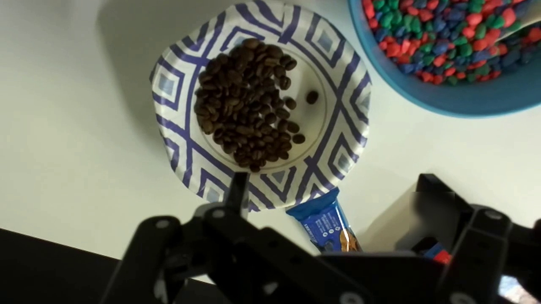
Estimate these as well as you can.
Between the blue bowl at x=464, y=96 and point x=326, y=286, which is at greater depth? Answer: My answer is the blue bowl at x=464, y=96.
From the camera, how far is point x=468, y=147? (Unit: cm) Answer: Somewhere near 27.4 cm.
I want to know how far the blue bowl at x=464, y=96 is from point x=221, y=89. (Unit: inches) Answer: approx 6.2 in
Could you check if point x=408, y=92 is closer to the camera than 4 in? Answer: no
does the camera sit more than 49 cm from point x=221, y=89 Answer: no
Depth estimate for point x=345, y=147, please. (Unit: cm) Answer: Maybe 22.6 cm.
